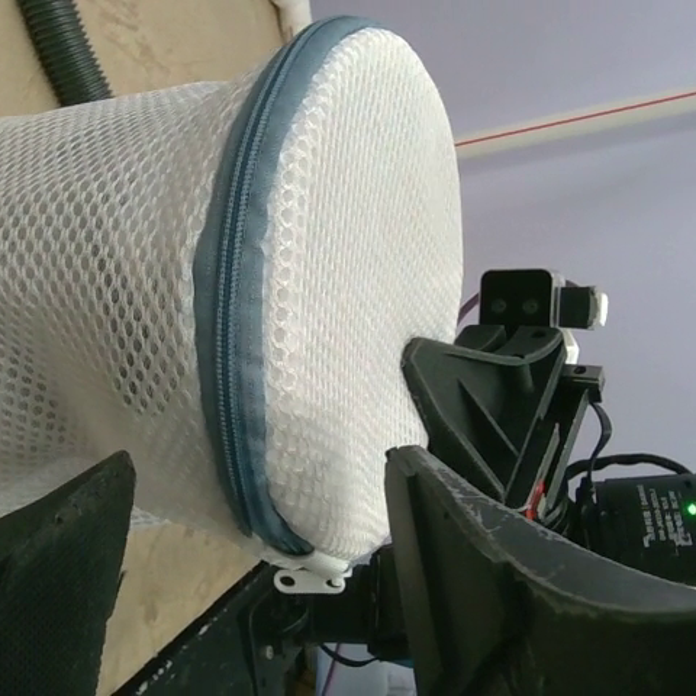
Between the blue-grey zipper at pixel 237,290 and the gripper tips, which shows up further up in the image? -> the blue-grey zipper at pixel 237,290
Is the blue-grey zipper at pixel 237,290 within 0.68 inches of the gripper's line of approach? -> no
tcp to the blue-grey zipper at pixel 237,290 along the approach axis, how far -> 16 millimeters
